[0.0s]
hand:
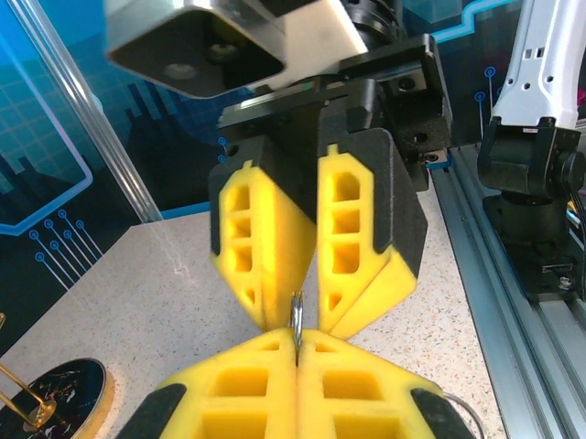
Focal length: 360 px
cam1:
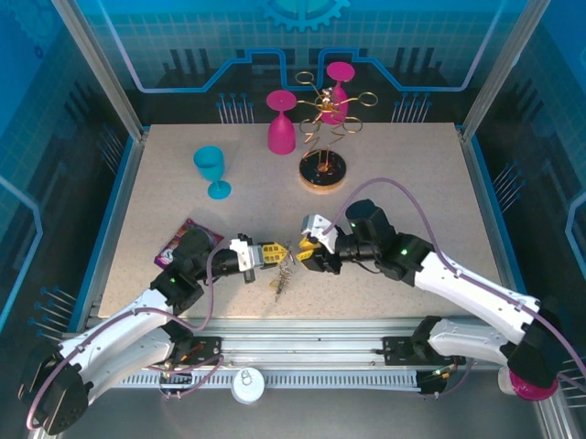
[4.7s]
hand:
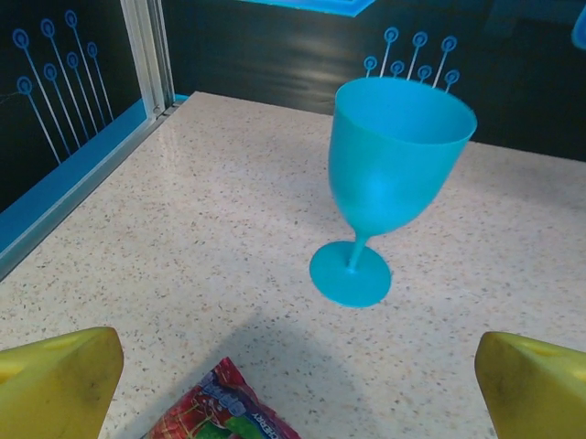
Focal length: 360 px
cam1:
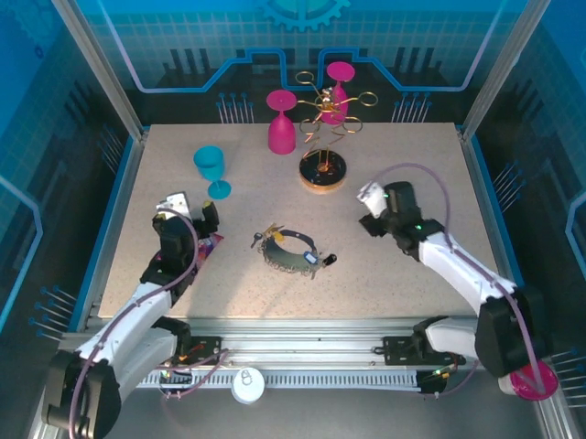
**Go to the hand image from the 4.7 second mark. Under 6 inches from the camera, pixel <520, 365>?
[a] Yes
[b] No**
a

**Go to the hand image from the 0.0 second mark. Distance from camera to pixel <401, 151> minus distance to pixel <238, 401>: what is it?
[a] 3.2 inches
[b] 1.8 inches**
a

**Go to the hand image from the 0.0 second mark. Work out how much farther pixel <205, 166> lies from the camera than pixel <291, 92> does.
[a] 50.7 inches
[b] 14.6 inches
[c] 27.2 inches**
c

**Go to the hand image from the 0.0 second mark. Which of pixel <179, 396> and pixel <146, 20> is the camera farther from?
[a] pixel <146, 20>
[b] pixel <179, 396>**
a

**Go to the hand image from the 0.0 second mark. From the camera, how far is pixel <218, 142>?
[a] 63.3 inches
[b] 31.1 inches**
b

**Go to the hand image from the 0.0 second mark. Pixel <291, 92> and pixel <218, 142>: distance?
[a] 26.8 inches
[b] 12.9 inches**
a

